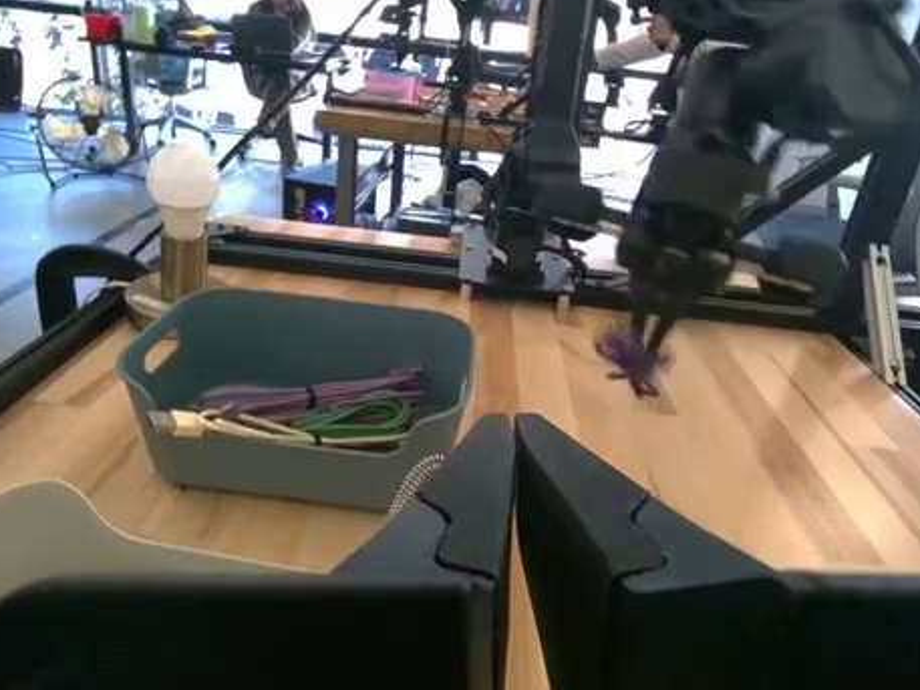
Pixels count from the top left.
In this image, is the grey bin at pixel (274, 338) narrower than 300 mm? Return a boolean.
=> True
